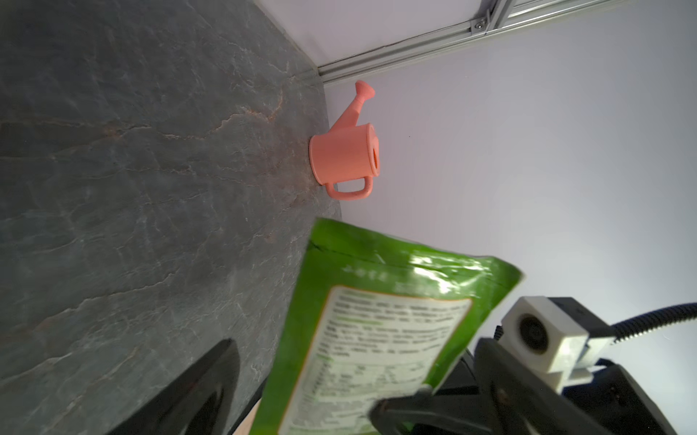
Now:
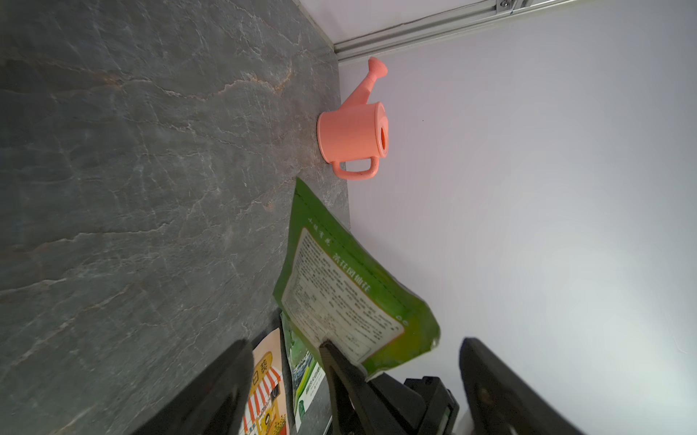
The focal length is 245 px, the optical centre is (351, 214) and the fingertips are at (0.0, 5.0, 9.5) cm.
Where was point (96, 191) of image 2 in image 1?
[100, 251]
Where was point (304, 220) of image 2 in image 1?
[336, 272]
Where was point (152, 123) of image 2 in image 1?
[153, 170]
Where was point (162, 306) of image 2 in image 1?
[172, 363]
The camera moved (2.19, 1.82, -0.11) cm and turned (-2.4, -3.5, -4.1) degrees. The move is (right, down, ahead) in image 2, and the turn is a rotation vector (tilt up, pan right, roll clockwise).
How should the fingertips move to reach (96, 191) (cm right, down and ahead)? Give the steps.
Same point in image 1: (100, 251)
Lens distortion: small
Without the rotation = (100, 251) rotated by (2.4, 3.5, 4.1) degrees = (128, 222)
Shift in x = 128 - 96 = 32 px
Pixels from centre = 128 - 351 = -223 px
Depth = (focal length * move right - pixels from centre * move ahead) / shift = (245 * 2.19 - (-223) * (-0.11)) / 32 = (536.55 - 24.53) / 32 = 512.02 / 32 = 16.0 cm
Right of the camera = (x - centre x) * depth / focal length = (96 - 351) * 16.0 / 245 = -16.7 cm
Down from the camera = (y - centre y) * depth / focal length = (191 - 214) * 16.0 / 245 = -1.5 cm
From the fingertips = (right, down, depth) - fingertips = (-16.7, -1.5, 16.0) - (0.0, 5.0, 9.5) = (-16.7, -6.5, 6.5) cm
Between the fingers? no
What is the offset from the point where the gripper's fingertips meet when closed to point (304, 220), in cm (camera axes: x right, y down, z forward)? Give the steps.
Same point in image 1: (336, 272)
Lens distortion: small
Without the rotation = (336, 272) rotated by (2.4, 3.5, 4.1) degrees = (347, 260)
Shift in x = 347 - 304 = 43 px
Pixels from centre = 347 - 351 = -4 px
Depth = (focal length * move right - pixels from centre * move ahead) / shift = (245 * 2.19 - (-4) * (-0.11)) / 43 = (536.55 - 0.44) / 43 = 536.11 / 43 = 12.5 cm
Right of the camera = (x - centre x) * depth / focal length = (304 - 351) * 12.5 / 245 = -2.4 cm
Down from the camera = (y - centre y) * depth / focal length = (220 - 214) * 12.5 / 245 = 0.3 cm
From the fingertips = (right, down, depth) - fingertips = (-2.4, 0.3, 12.5) - (0.0, 5.0, 9.5) = (-2.4, -4.7, 3.0) cm
Between the fingers? no
